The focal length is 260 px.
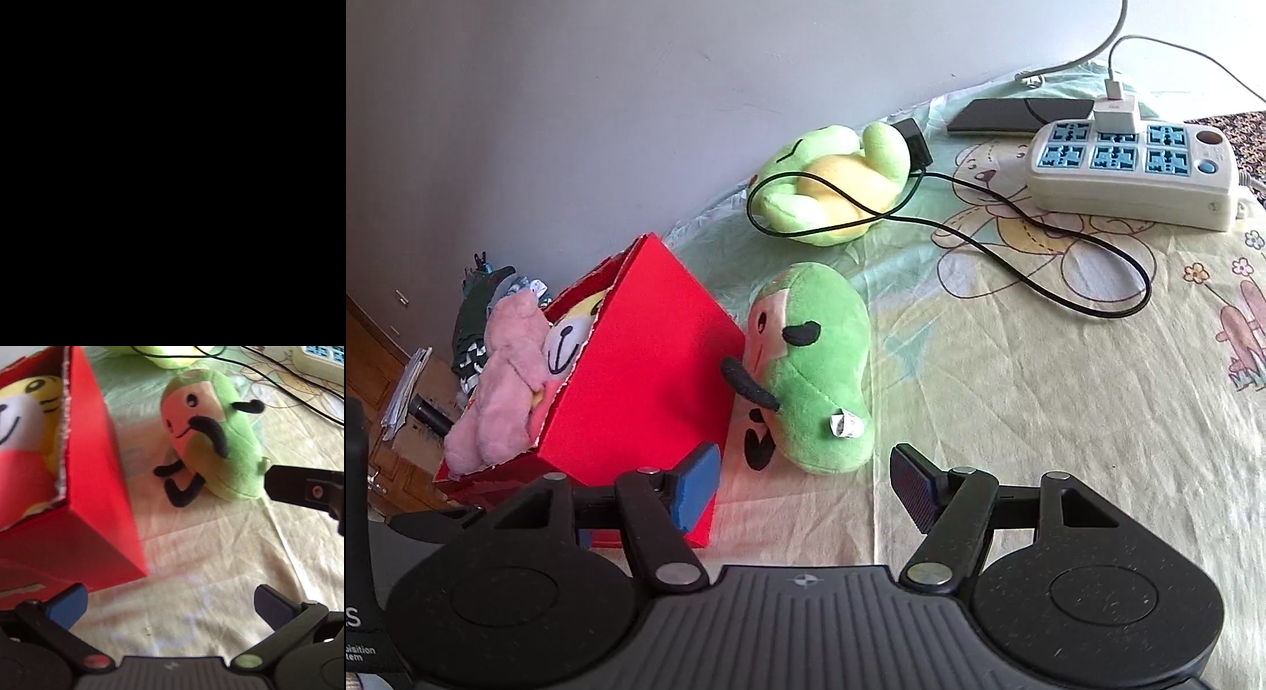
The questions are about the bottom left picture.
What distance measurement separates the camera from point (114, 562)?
163 mm

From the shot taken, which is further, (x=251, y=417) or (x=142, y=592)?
(x=251, y=417)

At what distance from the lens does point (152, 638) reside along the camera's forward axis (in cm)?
18.8

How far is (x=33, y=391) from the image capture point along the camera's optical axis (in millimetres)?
161

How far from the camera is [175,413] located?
0.664ft

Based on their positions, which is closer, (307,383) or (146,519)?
(146,519)

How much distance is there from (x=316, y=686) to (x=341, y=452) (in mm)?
264

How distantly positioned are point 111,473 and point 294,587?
172mm

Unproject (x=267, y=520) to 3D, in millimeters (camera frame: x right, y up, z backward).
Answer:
(83, -2, -214)

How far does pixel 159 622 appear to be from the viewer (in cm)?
19.3

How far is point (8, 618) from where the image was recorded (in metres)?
0.079

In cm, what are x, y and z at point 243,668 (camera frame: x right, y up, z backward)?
(1.8, -3.8, -5.6)

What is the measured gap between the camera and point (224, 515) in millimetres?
223

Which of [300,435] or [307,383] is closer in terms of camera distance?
[300,435]

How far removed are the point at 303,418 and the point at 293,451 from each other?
5.6cm

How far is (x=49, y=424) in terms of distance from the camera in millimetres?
161

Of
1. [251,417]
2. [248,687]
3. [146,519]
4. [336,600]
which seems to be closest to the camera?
[248,687]

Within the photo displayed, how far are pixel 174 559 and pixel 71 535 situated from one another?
11.2cm

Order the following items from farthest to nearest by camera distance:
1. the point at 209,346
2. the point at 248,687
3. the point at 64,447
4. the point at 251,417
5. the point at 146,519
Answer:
the point at 209,346
the point at 251,417
the point at 146,519
the point at 64,447
the point at 248,687

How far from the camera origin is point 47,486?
158mm

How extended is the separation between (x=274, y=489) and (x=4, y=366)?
2.257 ft

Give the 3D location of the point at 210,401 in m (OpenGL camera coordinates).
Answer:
(0.031, 0.092, -0.188)

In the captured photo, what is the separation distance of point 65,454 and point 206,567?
143 mm
